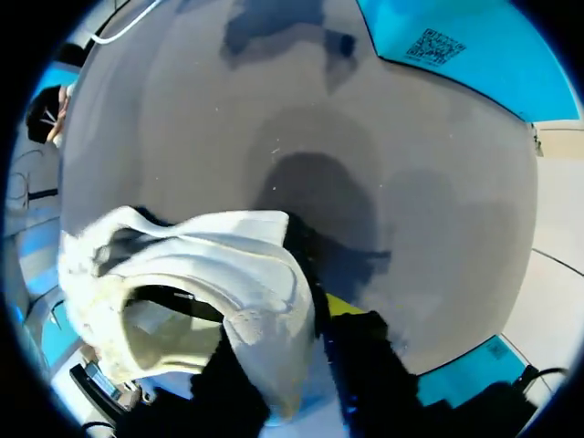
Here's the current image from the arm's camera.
- At what distance from the camera does the spot at column 463, row 278 appear? Tell me briefly.
- 158 millimeters.
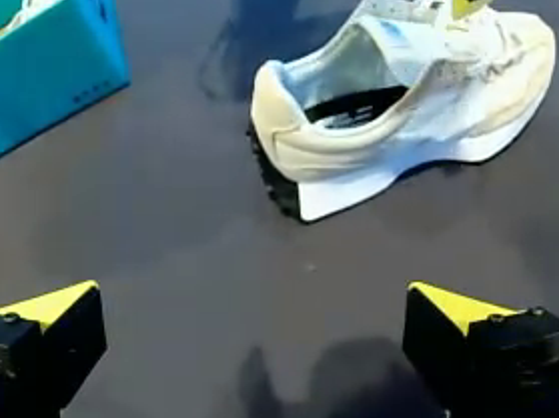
- At what distance from the camera does the spot at column 193, row 377 appear? Tell me briefly.
- 300 millimeters.
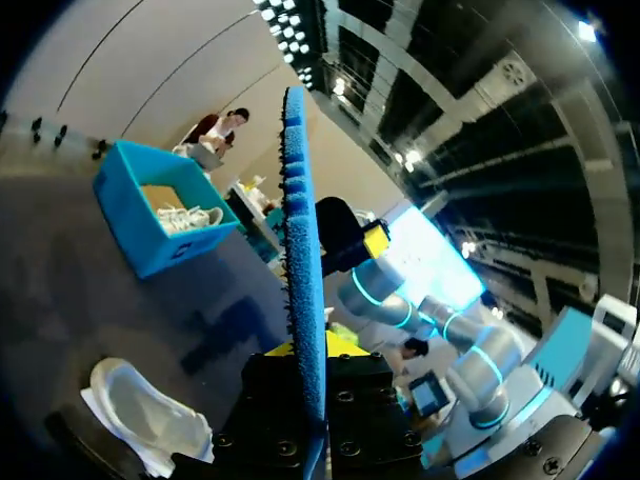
- At what distance from the camera does the spot at column 256, row 143 appear? Tell me briefly.
- 2461 millimeters.
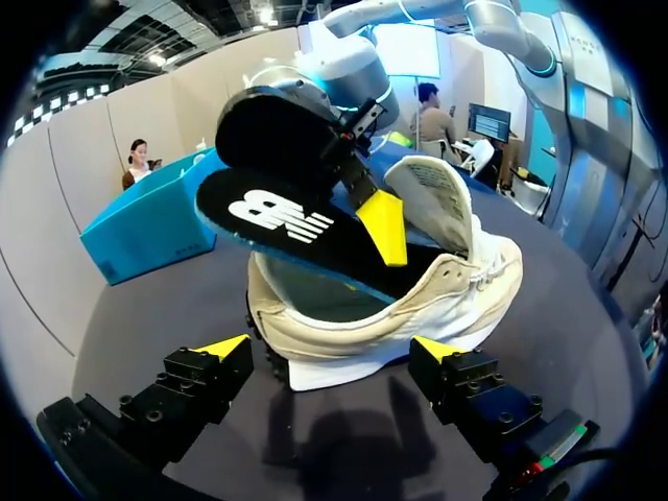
- At what distance from the camera does the spot at column 456, row 325 appear? Tell me briefly.
- 145 millimeters.
